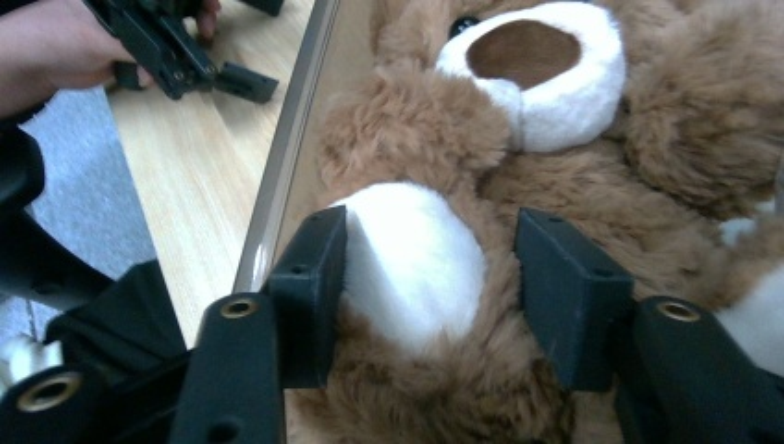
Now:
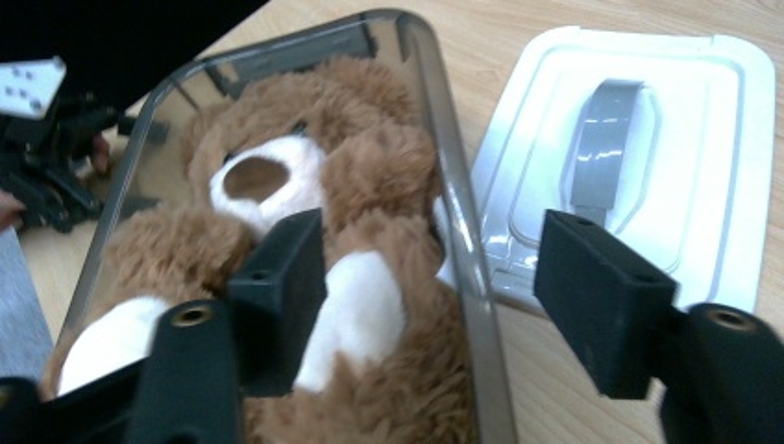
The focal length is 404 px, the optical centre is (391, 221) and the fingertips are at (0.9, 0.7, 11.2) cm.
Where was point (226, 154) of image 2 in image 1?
[457, 17]
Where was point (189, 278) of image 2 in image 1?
[459, 175]
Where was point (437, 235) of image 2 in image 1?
out of view
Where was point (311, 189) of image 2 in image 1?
[601, 84]
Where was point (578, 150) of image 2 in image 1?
out of view
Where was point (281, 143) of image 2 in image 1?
[567, 9]
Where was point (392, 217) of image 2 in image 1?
[780, 149]
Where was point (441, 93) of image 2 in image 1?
out of view
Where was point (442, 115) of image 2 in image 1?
out of view
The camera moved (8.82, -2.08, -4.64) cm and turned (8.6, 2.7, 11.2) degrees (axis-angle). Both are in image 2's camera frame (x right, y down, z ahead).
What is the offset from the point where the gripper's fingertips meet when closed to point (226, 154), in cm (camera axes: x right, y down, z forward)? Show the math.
Same point in image 1: (457, 17)
Lens distortion: small
Corrected for the turn = (457, 17) rotated by (-8.6, -2.7, -11.2) degrees = (402, 82)
Disparity in x = 402 - 226 = 176 px
Pixels from centre = 402 - 391 = 11 px
Depth = (focal length * move right - pixels from centre * move ahead) / disparity = (404 * 8.82 - 11 * (-4.64)) / 176 = (3563.28 - (-51.04)) / 176 = 3614.32 / 176 = 20.5 cm
Right of the camera = (x - centre x) * depth / focal length = (226 - 391) * 20.5 / 404 = -8.4 cm
Down from the camera = (y - centre y) * depth / focal length = (154 - 221) * 20.5 / 404 = -3.4 cm
Offset = (right, down, depth) - fingertips = (-8.4, -3.4, 20.5) - (0.9, 0.7, 11.2) = (-9.3, -4.1, 9.3) cm
Would the fingertips close on that exact spot? no
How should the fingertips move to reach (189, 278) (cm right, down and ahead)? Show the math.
Same point in image 1: (459, 175)
Lens distortion: small
Corrected for the turn = (459, 175) rotated by (-8.6, -2.7, -11.2) degrees = (435, 225)
Disparity in x = 435 - 189 = 246 px
Pixels from centre = 435 - 391 = 44 px
Depth = (focal length * move right - pixels from centre * move ahead) / disparity = (404 * 8.82 - 44 * (-4.64)) / 246 = (3563.28 - (-204.16)) / 246 = 3767.44 / 246 = 15.3 cm
Right of the camera = (x - centre x) * depth / focal length = (189 - 391) * 15.3 / 404 = -7.7 cm
Down from the camera = (y - centre y) * depth / focal length = (278 - 221) * 15.3 / 404 = 2.2 cm
Offset = (right, down, depth) - fingertips = (-7.7, 2.2, 15.3) - (0.9, 0.7, 11.2) = (-8.6, 1.5, 4.1) cm
Would the fingertips close on that exact spot? no
